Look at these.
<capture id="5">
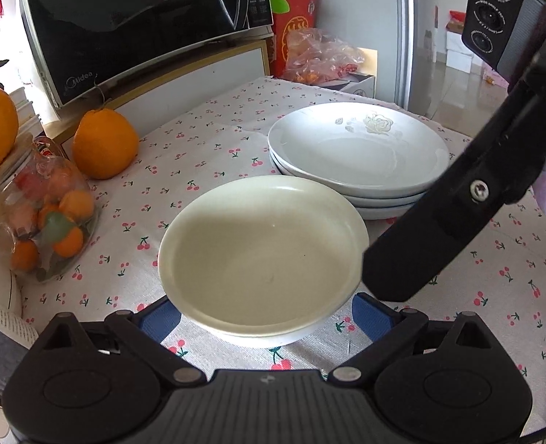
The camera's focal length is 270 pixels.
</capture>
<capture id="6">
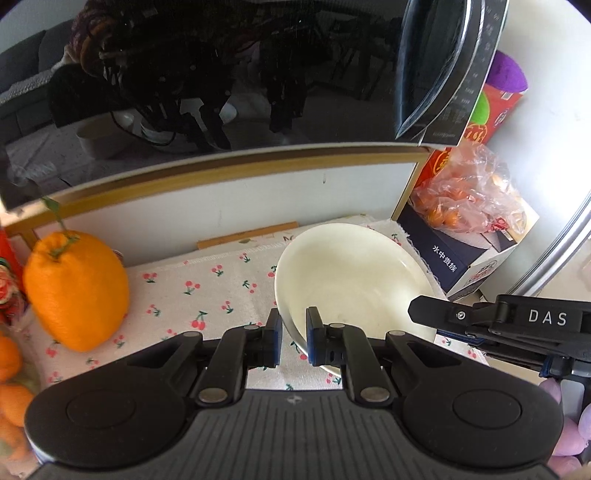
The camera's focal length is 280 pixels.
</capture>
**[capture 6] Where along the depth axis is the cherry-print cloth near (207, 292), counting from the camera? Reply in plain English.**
Around 0.235 m.

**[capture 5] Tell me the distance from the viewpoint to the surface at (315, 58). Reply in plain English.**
Somewhere near 0.633 m.

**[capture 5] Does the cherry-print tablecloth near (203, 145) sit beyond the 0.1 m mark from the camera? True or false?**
true

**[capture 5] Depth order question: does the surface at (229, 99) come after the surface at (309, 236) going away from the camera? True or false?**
true

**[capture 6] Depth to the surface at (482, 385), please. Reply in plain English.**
It's roughly 0.055 m from the lens.

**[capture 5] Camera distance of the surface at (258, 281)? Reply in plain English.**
That's 0.148 m.

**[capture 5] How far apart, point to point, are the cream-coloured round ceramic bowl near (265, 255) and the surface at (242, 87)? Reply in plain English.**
It's about 0.429 m.

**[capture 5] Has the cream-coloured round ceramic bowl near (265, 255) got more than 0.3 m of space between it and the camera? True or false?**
false

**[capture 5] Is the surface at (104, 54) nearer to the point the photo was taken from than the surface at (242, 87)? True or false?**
true

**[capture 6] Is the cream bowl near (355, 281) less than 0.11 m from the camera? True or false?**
false

